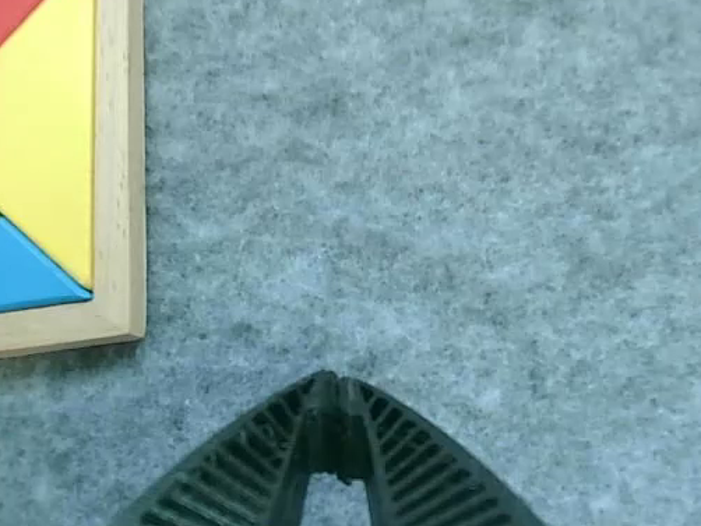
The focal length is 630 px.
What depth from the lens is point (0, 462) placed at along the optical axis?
0.510 feet

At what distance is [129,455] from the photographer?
0.150m

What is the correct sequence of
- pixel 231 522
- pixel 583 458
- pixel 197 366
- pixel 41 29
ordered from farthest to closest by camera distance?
pixel 41 29 > pixel 197 366 > pixel 583 458 > pixel 231 522

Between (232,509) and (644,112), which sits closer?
(232,509)

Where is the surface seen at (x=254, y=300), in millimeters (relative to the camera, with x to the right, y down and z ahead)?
(-23, 9, 153)

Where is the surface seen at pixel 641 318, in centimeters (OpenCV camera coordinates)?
(6.4, 1.2, 13.6)

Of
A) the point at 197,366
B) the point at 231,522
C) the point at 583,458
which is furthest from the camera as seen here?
the point at 197,366

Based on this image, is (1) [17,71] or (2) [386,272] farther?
(1) [17,71]

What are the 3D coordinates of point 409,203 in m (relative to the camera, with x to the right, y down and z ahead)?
(0.014, -0.015, 0.152)

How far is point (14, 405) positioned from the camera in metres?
0.158

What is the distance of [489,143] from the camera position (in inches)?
5.99

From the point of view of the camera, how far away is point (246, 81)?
0.169 metres

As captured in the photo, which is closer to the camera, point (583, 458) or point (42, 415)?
point (583, 458)

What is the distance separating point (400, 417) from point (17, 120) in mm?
127

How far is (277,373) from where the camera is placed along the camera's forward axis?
14.8 centimetres

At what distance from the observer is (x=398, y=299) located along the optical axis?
14.7 cm

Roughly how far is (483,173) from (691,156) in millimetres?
47

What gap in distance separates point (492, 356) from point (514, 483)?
27 mm

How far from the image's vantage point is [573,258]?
14.2 centimetres

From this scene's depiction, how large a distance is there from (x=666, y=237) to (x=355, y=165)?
0.074 m

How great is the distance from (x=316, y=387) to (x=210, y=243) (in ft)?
0.183

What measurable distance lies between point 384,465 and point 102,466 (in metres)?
0.083

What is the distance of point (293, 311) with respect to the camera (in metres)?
0.151
